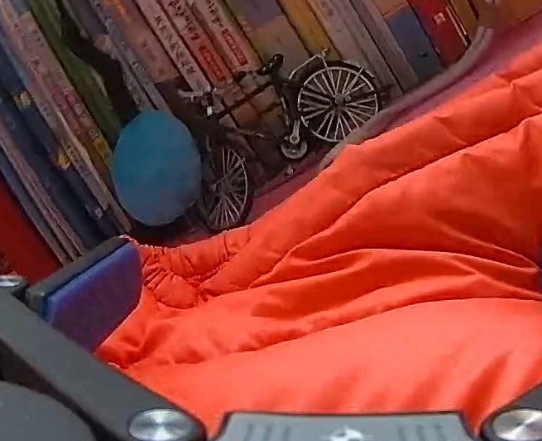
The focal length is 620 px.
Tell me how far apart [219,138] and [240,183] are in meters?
0.038

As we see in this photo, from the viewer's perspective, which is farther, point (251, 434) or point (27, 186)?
point (27, 186)

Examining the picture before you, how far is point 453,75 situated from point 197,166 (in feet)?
0.635

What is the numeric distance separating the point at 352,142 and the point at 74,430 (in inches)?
14.51

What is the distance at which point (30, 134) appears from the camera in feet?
1.418

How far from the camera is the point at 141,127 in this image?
419mm

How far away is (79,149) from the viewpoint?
0.432 metres

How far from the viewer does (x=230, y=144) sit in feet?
1.425

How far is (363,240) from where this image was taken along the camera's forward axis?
15.5 cm

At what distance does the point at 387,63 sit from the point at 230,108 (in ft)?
0.419

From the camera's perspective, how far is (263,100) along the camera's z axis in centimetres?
46.2

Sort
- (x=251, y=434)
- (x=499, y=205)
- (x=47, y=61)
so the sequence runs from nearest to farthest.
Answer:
1. (x=251, y=434)
2. (x=499, y=205)
3. (x=47, y=61)

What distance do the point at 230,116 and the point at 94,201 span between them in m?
0.120

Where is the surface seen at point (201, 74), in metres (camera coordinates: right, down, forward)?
(-0.053, -0.107, 0.453)

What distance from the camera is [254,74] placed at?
0.459 meters

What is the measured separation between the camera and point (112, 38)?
43.3 cm

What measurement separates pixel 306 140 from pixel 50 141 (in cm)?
18.6

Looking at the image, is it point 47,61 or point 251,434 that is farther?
point 47,61

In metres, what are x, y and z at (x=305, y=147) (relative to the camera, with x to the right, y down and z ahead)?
(0.025, -0.053, 0.444)

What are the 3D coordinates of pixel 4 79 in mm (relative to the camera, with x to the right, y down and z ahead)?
(-195, -93, 412)

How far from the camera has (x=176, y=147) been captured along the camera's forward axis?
0.419m

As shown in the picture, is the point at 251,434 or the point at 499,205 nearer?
the point at 251,434

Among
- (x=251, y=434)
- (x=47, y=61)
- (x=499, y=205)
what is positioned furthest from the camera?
(x=47, y=61)
